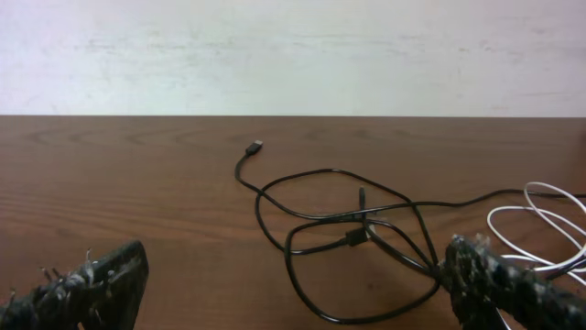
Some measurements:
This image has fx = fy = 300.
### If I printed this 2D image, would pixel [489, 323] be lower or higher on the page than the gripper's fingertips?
lower

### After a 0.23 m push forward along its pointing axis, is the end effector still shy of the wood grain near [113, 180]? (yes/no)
yes

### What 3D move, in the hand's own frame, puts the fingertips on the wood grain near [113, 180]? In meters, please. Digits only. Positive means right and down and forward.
(-0.260, 0.129, 0.307)

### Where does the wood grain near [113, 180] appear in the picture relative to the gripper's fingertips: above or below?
above

